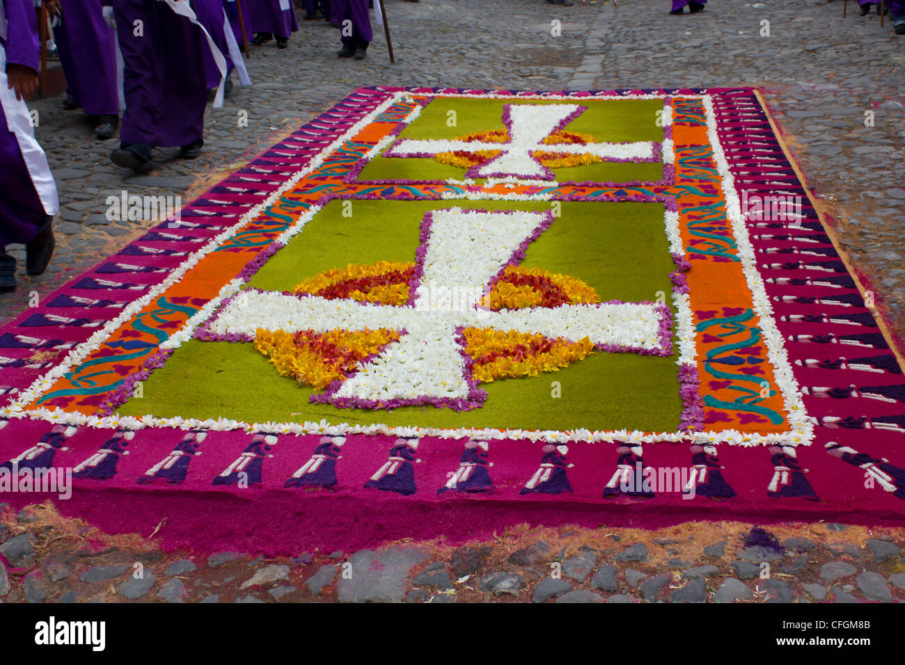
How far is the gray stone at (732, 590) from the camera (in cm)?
199.4
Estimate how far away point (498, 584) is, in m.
2.064
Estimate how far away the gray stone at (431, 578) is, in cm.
209.2
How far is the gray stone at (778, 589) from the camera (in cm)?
198.5
